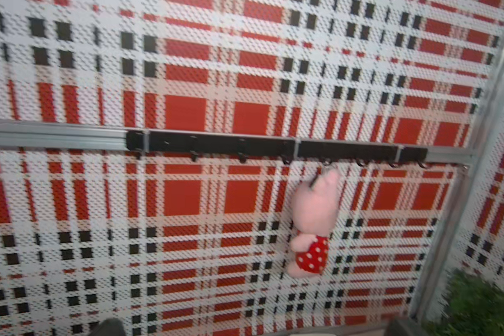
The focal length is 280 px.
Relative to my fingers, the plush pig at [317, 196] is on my right.
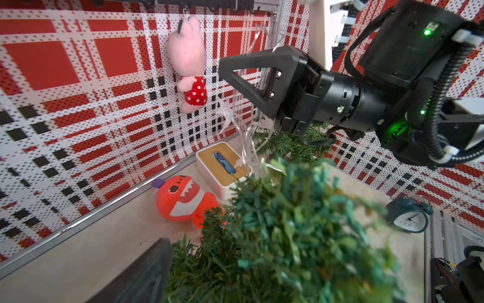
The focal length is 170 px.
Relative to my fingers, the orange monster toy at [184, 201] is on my left.
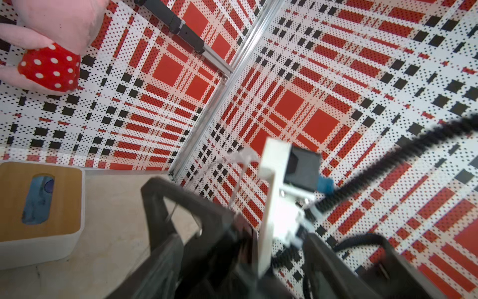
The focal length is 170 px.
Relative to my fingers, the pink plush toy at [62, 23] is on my left.
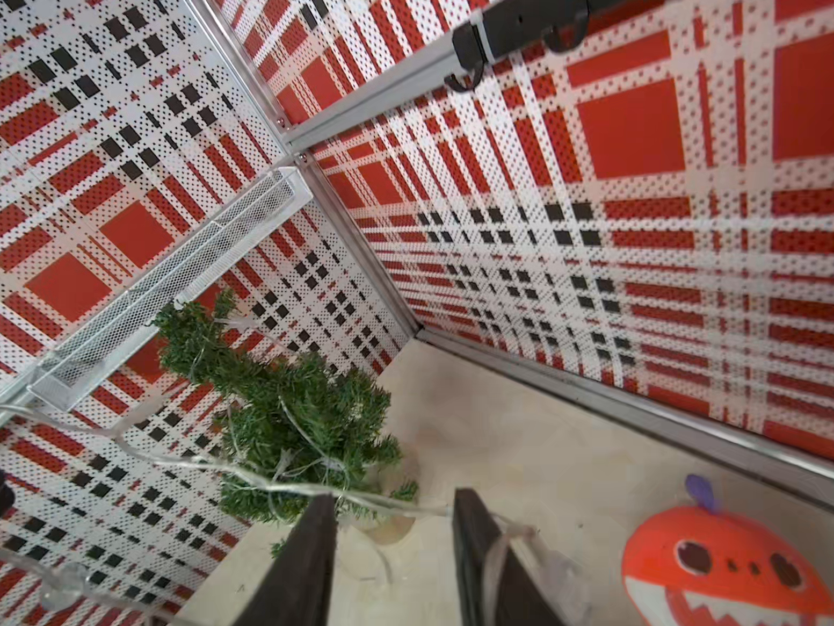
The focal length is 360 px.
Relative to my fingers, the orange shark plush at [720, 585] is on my right.
